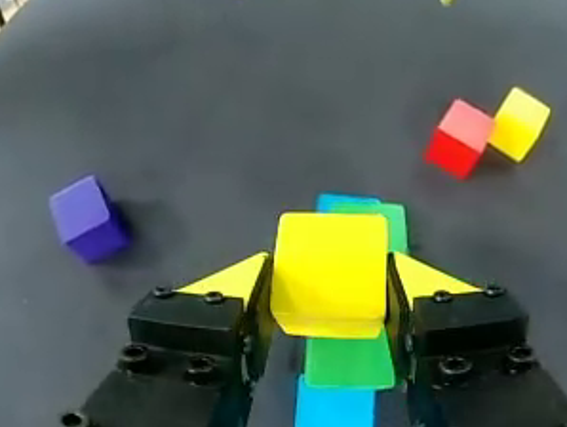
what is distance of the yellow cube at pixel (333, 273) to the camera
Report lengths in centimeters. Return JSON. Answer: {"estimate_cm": 10}
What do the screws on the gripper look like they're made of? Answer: They look like black metal.
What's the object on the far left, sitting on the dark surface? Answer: It's a purple cube.
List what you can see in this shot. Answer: Gripper fingers, yellow, red, purple, green and blue blocks, dark surface
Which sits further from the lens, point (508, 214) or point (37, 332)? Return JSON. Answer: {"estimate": "point (508, 214)"}
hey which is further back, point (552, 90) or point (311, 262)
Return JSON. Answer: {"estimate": "point (552, 90)"}
